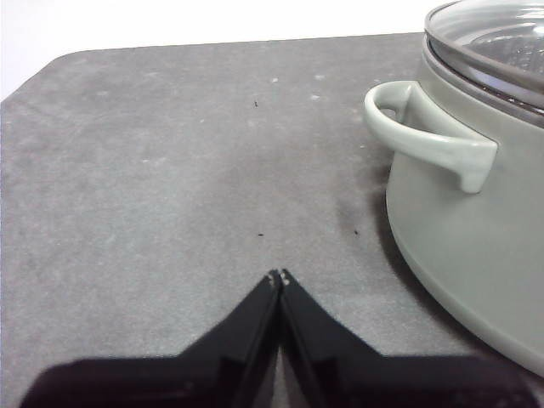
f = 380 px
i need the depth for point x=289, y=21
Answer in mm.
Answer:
707 millimeters
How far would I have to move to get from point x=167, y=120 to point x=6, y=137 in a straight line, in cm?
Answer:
18.2 centimeters
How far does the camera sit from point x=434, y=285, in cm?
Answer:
22.2 centimeters
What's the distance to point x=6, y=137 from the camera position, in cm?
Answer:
44.5 centimeters
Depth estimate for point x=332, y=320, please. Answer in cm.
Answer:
9.5 centimeters
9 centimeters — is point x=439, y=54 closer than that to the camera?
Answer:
no
